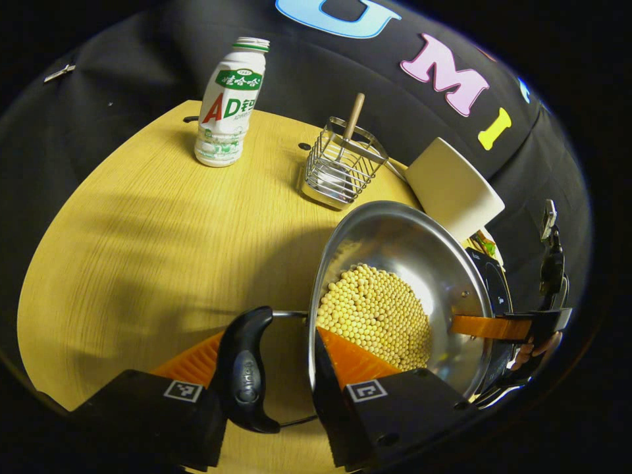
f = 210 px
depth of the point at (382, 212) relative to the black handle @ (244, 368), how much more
5.3 inches

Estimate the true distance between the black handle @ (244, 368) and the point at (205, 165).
10.0 inches

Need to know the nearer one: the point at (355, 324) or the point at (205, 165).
The point at (355, 324)

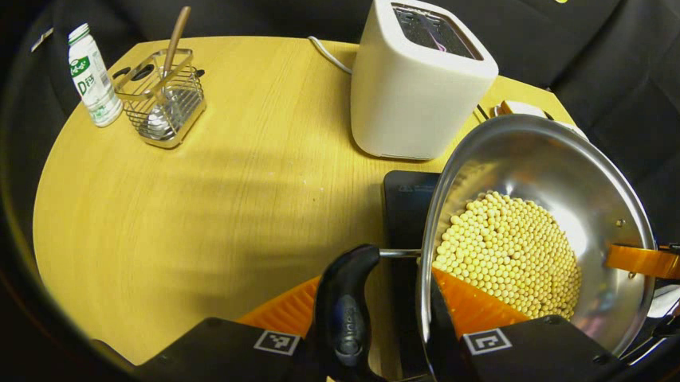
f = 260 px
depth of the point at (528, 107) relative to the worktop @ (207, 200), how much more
3.2 inches

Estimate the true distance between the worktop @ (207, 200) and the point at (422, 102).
10.1 inches

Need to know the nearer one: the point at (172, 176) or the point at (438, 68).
The point at (438, 68)

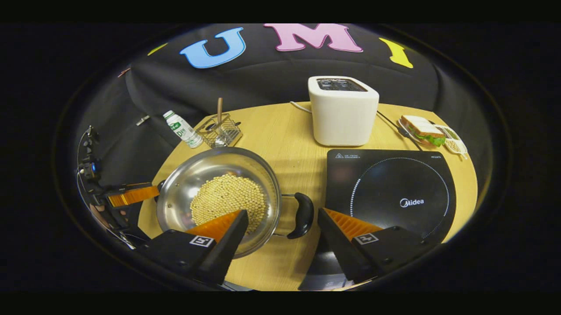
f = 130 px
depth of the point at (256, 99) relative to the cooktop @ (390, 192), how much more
17.7 inches

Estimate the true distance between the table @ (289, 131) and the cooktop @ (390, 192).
11.8 inches

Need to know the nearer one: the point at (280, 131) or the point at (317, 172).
The point at (317, 172)

